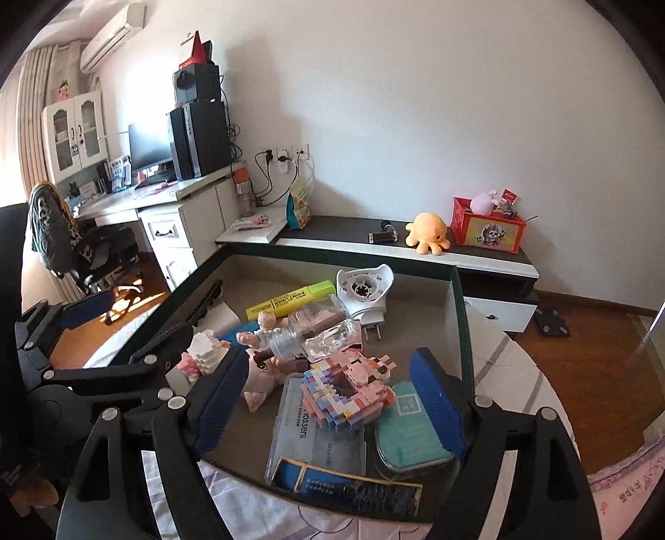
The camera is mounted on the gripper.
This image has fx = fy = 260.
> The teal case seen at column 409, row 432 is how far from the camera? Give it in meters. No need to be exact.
0.14 m.
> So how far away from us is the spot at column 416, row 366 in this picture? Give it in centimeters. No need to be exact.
Close to 10 cm.
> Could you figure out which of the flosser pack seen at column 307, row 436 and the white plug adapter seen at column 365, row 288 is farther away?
The white plug adapter lies farther out.
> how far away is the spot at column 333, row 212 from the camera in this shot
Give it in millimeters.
Estimated at 1312 mm.
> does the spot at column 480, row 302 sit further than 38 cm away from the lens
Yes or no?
yes
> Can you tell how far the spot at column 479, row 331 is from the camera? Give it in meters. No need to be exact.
Somewhere near 0.24 m.
